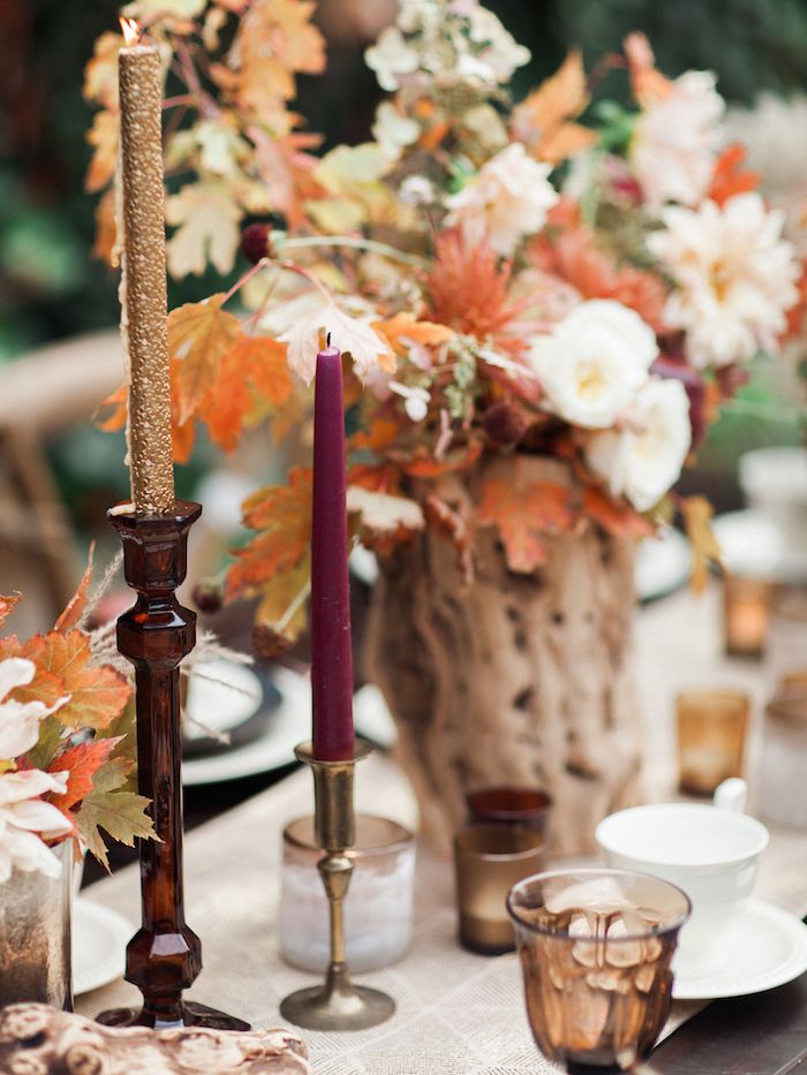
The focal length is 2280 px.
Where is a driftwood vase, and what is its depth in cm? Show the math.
Location: (512, 675)
Edges: (474, 478), (564, 852)
Size in the image = sqrt((564 - 474)^2 + (852 - 478)^2) = 385 px
Physical size: about 25.6 cm
Depth = focal length * physical size / size in the image = 2280 * 25.6 / 385 = 151.6 cm
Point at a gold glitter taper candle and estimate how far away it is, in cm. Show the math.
Location: (143, 275)
Edges: (133, 23), (150, 514)
Size in the image = sqrt((150 - 133)^2 + (514 - 23)^2) = 491 px
Physical size: about 24.7 cm
Depth = focal length * physical size / size in the image = 2280 * 24.7 / 491 = 114.7 cm
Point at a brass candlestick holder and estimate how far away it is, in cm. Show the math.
Location: (336, 883)
Edges: (333, 763), (338, 1028)
Size in the image = sqrt((338 - 333)^2 + (1028 - 763)^2) = 265 px
Physical size: about 14.9 cm
Depth = focal length * physical size / size in the image = 2280 * 14.9 / 265 = 128.2 cm
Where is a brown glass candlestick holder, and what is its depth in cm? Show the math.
Location: (158, 772)
Edges: (153, 519), (167, 1026)
Size in the image = sqrt((167 - 153)^2 + (1026 - 519)^2) = 507 px
Physical size: about 26.4 cm
Depth = focal length * physical size / size in the image = 2280 * 26.4 / 507 = 118.7 cm
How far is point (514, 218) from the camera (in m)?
1.446
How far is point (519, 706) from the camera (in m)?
1.506
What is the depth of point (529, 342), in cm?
141.9
